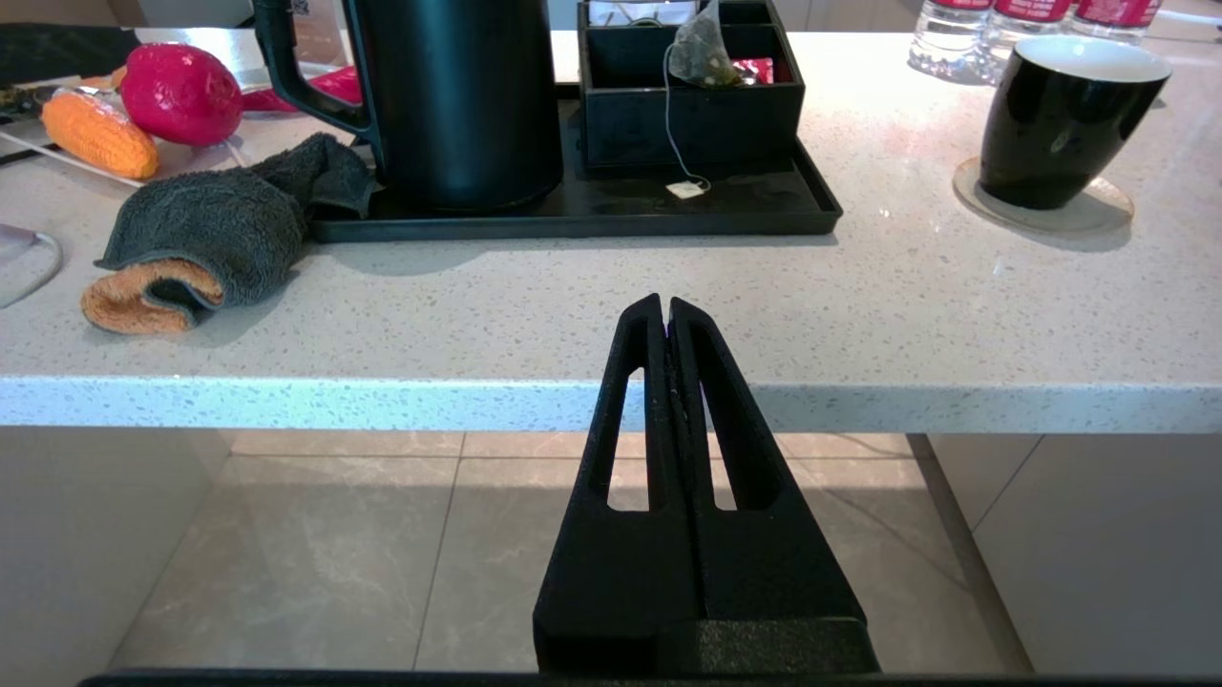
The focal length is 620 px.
* **the black cup_width:** 87mm.
* **the black cup len:** 123mm.
* **real distance the black cup to the matte black kettle:** 397mm.
* **deeper of the matte black kettle and the grey-orange towel:** The matte black kettle.
